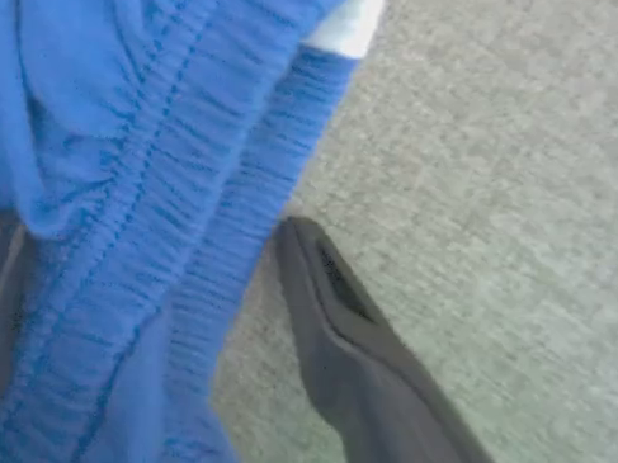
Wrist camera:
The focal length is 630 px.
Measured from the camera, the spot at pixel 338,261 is 9.8 centimeters away.
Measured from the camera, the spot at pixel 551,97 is 11.1 centimeters away.
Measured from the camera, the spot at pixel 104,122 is 9.1 centimeters away.
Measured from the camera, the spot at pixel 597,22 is 11.3 centimeters away.
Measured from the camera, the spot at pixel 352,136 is 10.3 centimeters away.
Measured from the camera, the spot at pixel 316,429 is 10.2 centimeters away.
